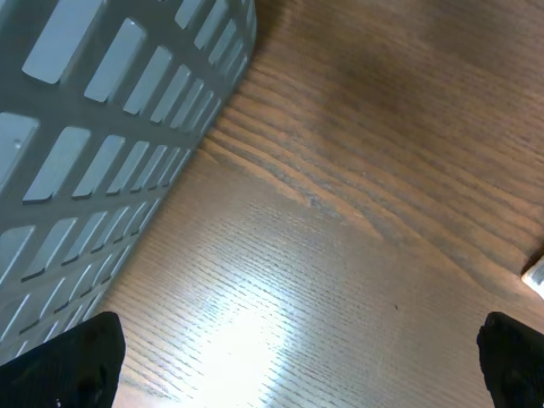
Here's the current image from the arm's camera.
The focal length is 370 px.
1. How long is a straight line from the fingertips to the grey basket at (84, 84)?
Distance is 9.0 centimetres.
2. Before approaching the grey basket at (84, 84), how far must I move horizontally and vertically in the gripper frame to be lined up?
It's 5.9 centimetres left and 5.7 centimetres up.
